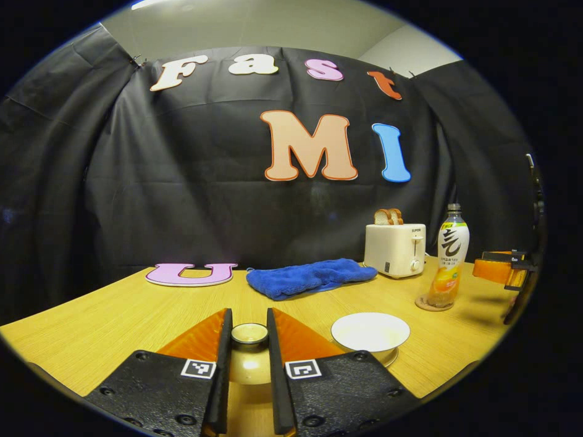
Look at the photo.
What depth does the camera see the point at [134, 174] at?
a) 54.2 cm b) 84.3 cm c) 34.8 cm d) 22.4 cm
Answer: a
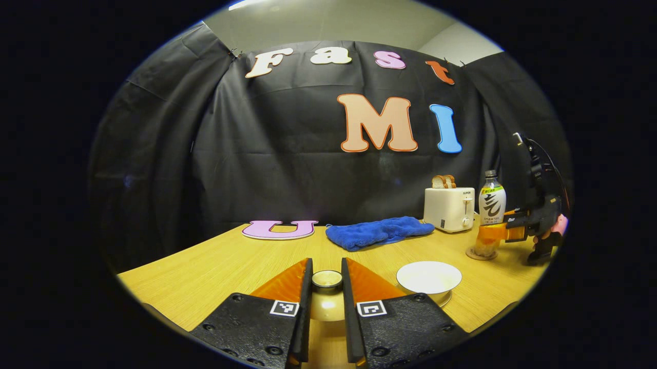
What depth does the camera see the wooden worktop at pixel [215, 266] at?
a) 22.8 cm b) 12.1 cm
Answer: a
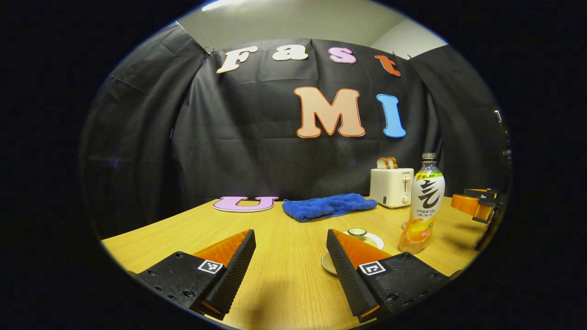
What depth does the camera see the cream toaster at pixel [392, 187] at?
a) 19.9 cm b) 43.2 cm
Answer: b
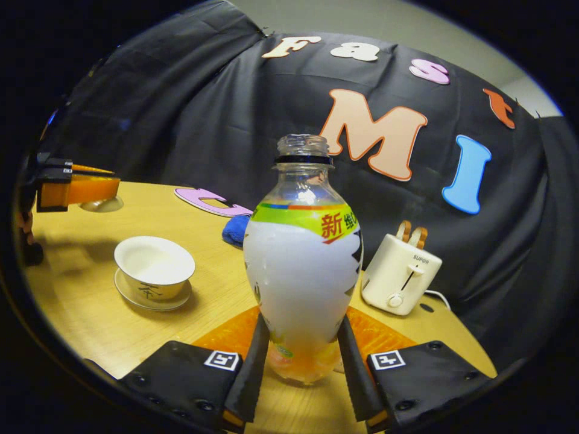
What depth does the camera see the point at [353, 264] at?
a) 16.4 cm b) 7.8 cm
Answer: b
